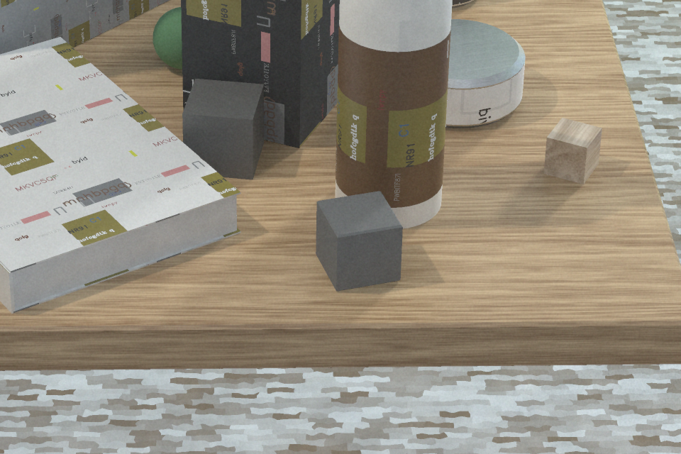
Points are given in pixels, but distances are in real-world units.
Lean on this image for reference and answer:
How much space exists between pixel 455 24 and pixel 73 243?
32.8cm

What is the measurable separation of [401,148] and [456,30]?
0.181m

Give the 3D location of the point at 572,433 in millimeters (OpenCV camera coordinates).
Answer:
(270, 240, 2606)

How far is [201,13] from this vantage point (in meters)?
1.339

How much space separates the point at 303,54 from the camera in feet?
4.365

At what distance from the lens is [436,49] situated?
4.060ft

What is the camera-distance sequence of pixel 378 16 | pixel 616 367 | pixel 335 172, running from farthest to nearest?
pixel 616 367 → pixel 335 172 → pixel 378 16

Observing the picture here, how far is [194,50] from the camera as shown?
4.449ft

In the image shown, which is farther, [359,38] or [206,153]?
[206,153]

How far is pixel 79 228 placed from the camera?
4.060ft

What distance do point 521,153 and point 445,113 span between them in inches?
4.12

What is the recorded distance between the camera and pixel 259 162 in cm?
135.0

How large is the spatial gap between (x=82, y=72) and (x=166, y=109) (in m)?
0.058

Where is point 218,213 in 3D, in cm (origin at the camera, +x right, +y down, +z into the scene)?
(-6.9, -0.7, 127.2)

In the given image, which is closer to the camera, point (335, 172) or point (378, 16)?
point (378, 16)

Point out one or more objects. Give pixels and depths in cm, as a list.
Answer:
- block [572,150]: 132.8 cm

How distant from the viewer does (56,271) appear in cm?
122.3

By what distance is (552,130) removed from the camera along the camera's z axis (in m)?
1.338
